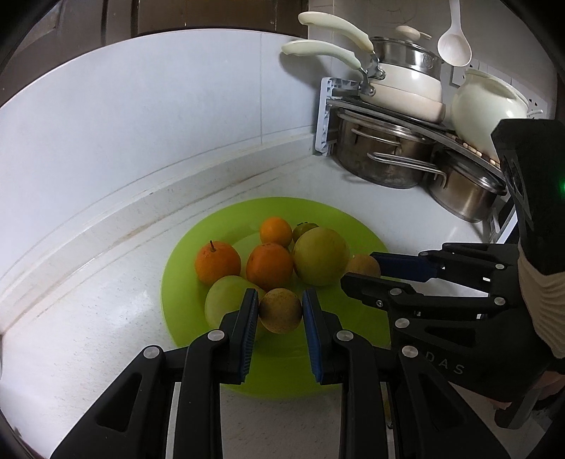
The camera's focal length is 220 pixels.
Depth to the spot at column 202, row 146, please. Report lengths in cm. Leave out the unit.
27
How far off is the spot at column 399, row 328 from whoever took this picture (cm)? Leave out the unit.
8
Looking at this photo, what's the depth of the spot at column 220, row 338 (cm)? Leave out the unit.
8
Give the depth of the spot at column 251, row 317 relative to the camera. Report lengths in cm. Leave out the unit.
9
